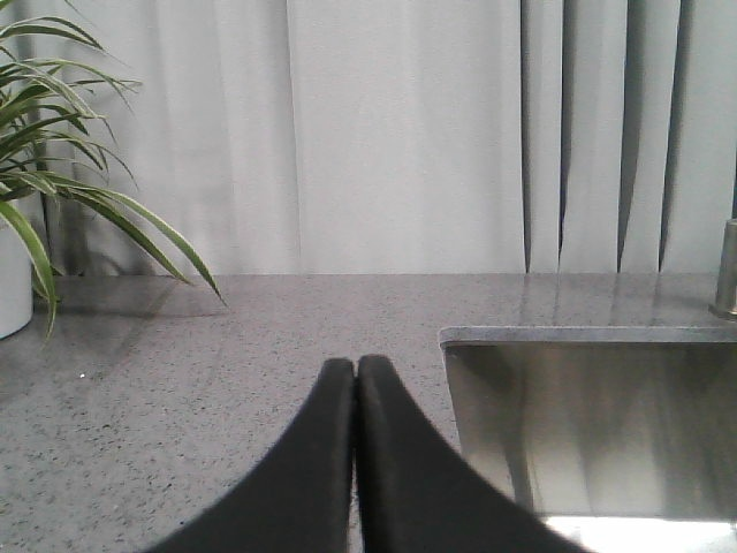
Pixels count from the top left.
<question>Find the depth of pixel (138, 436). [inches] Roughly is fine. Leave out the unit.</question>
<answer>15</answer>
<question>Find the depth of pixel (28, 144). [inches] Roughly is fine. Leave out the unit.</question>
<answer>22</answer>
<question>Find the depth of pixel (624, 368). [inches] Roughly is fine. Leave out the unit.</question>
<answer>21</answer>
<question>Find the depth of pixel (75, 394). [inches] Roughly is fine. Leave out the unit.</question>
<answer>17</answer>
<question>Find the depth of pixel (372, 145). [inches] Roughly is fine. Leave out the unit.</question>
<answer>27</answer>
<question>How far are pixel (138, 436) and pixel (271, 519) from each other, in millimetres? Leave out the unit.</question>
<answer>346</answer>
